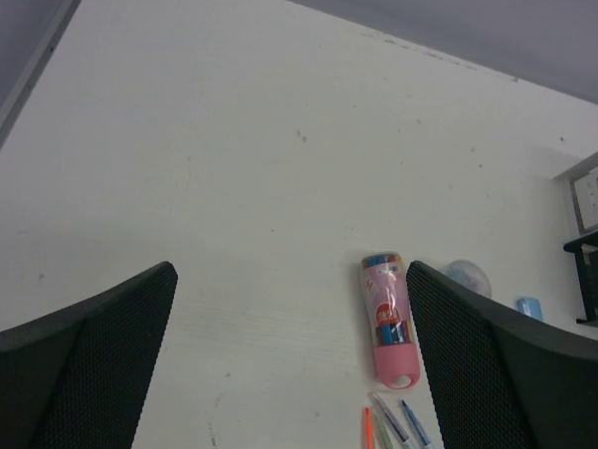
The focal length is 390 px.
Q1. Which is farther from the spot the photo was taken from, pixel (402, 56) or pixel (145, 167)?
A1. Pixel (402, 56), it's more distant.

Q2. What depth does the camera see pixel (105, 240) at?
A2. It's about 381 mm away.

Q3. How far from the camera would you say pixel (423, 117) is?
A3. I'd say 552 mm.

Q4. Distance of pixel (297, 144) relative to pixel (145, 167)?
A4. Estimated: 177 mm.

